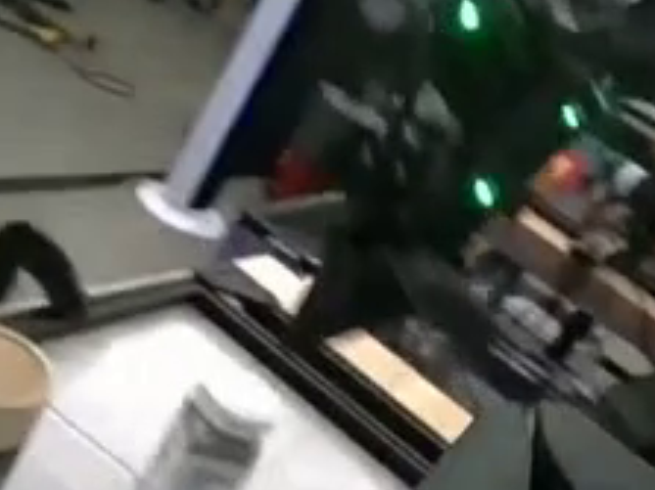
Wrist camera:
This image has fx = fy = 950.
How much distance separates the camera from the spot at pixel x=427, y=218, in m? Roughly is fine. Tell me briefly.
0.48 metres, roughly.
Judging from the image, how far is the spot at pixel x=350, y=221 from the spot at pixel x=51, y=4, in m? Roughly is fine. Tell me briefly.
Around 4.25 metres.
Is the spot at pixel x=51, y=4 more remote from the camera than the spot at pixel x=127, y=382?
Yes
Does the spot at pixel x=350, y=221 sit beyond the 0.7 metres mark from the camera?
No
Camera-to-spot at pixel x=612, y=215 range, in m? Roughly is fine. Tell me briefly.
Looks like 1.93 metres.
